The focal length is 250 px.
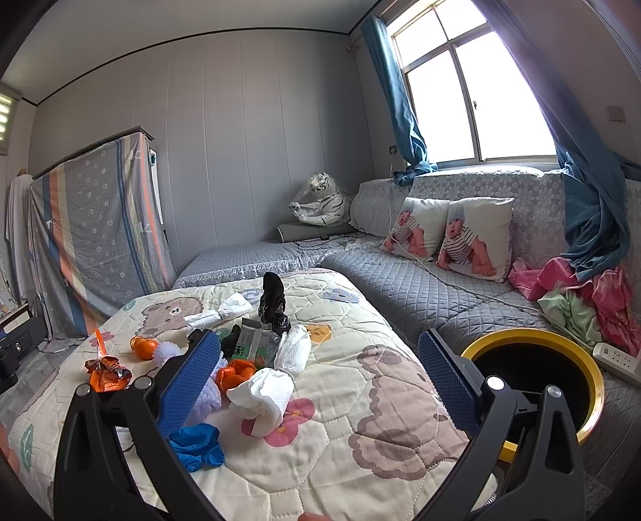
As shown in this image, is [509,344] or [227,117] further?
[227,117]

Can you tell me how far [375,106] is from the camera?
224.2 centimetres

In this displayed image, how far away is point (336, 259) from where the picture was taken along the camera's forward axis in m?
1.39

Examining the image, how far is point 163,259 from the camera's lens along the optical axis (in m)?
1.72

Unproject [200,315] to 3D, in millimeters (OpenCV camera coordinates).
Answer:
(-234, 107, 432)

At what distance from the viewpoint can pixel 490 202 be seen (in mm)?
874

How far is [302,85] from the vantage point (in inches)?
85.32

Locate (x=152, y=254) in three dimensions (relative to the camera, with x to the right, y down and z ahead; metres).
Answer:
(-1.313, -0.046, 1.601)

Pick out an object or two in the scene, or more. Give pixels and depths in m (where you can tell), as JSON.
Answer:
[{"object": "grey quilted sofa bed", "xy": [421, 289], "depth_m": 0.829}, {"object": "white power strip", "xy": [617, 359]}]

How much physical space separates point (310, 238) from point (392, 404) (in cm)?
197.8

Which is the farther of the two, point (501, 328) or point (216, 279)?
point (216, 279)

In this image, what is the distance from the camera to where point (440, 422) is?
0.606 ft

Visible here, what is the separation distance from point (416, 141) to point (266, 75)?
1.71 metres

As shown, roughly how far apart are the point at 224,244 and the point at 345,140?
1.68 metres

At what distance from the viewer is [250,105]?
6.765ft

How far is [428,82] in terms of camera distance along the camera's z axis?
5.292ft

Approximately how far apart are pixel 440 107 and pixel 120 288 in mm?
3070

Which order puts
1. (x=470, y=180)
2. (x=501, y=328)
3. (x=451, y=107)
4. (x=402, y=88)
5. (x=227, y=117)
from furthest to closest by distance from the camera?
(x=227, y=117)
(x=402, y=88)
(x=451, y=107)
(x=470, y=180)
(x=501, y=328)
